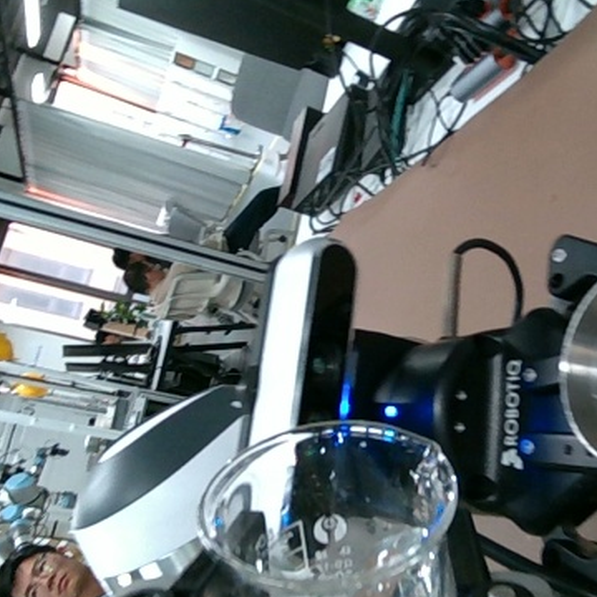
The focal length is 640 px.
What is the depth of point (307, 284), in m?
0.255
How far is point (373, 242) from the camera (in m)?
0.983
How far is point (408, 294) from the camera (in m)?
0.822
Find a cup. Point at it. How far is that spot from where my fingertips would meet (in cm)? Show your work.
Where the fingertips would meet: at (350, 536), depth ~ 16.4 cm
Cup: at (327, 516), depth ~ 16.2 cm
Ahead = object depth - fingertip depth = 16.2 - 16.4 = -0.2 cm
Right of the fingertips ~ -0.6 cm
Down from the fingertips ~ -0.6 cm
Total distance = sqrt(ahead**2 + right**2 + down**2) = sqrt((-0.2)**2 + (-0.6)**2 + (-0.6)**2) = 0.9 cm
